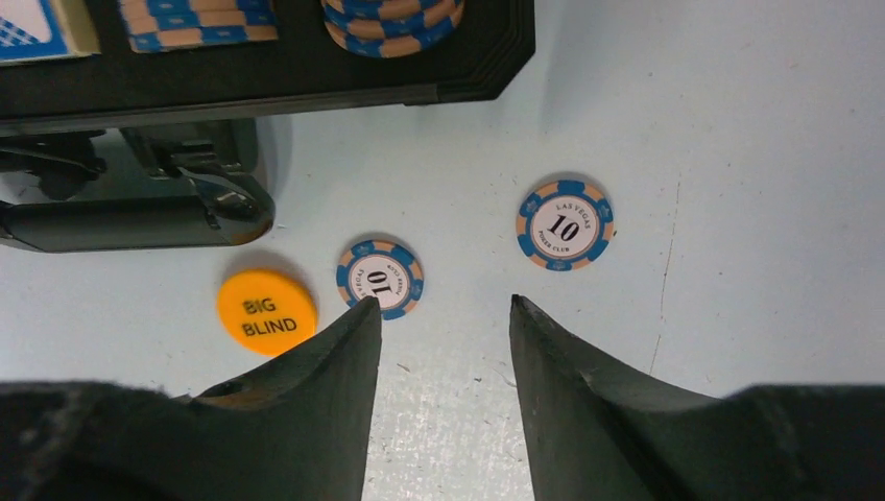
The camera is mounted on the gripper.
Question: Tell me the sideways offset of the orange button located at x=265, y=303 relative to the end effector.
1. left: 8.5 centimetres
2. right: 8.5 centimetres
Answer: 1

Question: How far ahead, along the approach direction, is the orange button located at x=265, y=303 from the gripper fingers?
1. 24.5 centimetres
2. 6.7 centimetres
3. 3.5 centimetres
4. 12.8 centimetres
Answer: 3

